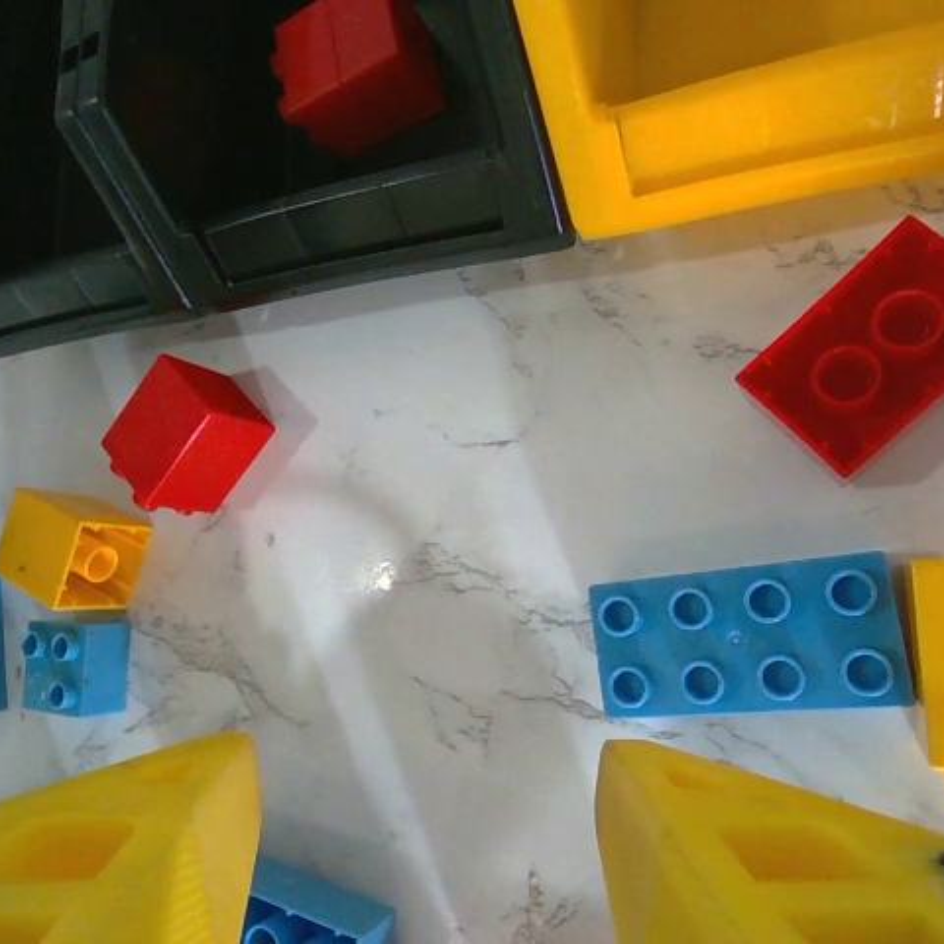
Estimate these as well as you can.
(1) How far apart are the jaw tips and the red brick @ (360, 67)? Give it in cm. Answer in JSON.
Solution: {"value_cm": 19.8}
